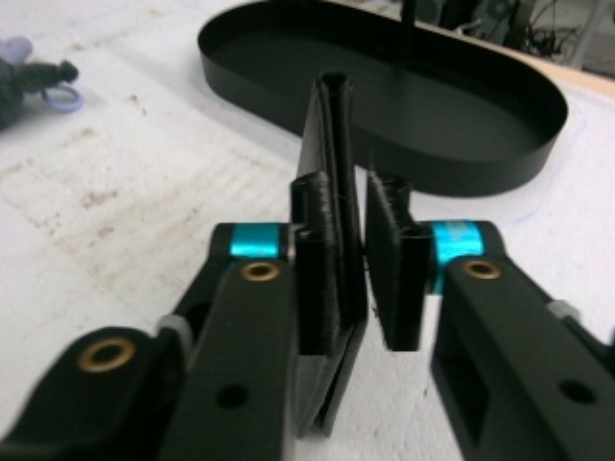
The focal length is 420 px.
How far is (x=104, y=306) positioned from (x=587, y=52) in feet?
6.59

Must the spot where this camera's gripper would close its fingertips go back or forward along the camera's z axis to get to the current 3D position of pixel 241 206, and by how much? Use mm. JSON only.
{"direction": "forward", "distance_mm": 139}

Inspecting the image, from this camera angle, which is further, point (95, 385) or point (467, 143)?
point (467, 143)

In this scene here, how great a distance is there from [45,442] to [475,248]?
3.09 inches

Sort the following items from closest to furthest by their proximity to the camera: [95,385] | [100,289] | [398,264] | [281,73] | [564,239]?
1. [95,385]
2. [398,264]
3. [100,289]
4. [564,239]
5. [281,73]

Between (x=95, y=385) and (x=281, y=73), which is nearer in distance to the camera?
(x=95, y=385)

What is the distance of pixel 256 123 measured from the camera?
30.9 cm

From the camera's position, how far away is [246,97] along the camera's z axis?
1.006ft

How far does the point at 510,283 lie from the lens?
2.84 inches

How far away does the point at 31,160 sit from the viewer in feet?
0.93

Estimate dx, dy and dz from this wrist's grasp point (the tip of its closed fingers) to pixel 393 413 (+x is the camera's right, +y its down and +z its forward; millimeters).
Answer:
(25, 69, 58)

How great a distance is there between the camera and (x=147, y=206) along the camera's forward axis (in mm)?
252

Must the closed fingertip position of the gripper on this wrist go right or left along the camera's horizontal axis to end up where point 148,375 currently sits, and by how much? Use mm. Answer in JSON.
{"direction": "left", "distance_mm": 32}

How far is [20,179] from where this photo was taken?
26.9 cm

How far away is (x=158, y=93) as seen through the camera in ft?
1.11

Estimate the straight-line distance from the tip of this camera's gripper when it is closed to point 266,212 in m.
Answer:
0.14

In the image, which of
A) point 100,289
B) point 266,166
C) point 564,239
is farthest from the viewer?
point 266,166

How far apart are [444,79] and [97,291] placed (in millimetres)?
306

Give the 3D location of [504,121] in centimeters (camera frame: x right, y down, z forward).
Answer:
(14.8, -8.2, 31.1)

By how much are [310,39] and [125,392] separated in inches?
15.89

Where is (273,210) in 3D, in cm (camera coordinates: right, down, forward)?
(-2.0, -1.2, 24.9)

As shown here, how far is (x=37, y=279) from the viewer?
0.709 ft

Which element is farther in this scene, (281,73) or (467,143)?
(281,73)

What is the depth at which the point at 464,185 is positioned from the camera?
9.73 inches

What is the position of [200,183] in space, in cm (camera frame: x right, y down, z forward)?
(-6.7, -3.0, 26.5)

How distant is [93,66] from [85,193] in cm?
17.3

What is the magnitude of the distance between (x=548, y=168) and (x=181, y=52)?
1.060 ft
